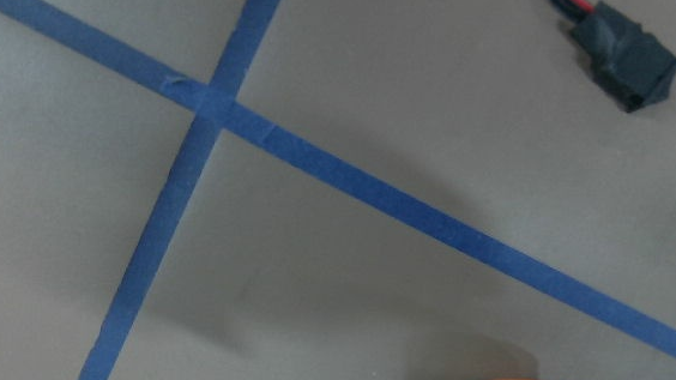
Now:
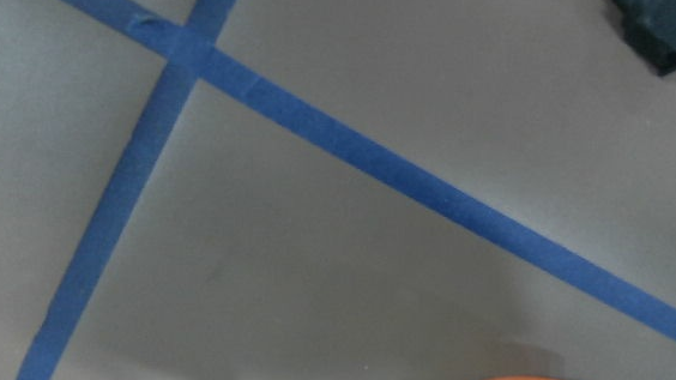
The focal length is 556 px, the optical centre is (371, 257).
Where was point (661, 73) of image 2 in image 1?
[628, 110]
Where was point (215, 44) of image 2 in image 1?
[235, 99]
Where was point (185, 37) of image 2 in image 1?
[209, 94]
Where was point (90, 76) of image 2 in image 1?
[131, 129]
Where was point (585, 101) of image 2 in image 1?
[561, 136]
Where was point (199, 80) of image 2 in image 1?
[223, 130]
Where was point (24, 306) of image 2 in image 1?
[79, 326]
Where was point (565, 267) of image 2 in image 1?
[548, 282]
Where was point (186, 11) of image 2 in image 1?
[210, 72]
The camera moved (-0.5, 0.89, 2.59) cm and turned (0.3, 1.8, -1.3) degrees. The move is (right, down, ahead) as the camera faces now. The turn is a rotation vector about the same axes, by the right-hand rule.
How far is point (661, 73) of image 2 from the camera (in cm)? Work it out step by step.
Same point in image 1: (628, 110)
Lens distortion: small
With the camera's turn undone = (628, 110) rotated by (-0.3, -1.8, 1.3) degrees = (610, 121)
Shift in x = 610 - 661 = -51 px
Pixels from centre = 610 - 371 = 239 px
Depth = (focal length * move right - pixels from centre * move ahead) / shift = (556 * (-0.5) - 239 * 2.59) / (-51) = (-278 - 619.01) / (-51) = -897.01 / (-51) = 17.6 cm
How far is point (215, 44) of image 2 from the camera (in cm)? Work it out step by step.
Same point in image 1: (235, 99)
Lens distortion: small
With the camera's turn undone = (235, 99) rotated by (-0.3, -1.8, 1.3) degrees = (220, 98)
Shift in y = 98 - 44 = 54 px
Pixels from centre = 98 - 257 = -159 px
Depth = (focal length * move down - pixels from centre * move ahead) / shift = (556 * 0.89 - (-159) * 2.59) / 54 = (494.84 - (-411.81)) / 54 = 906.65 / 54 = 16.8 cm
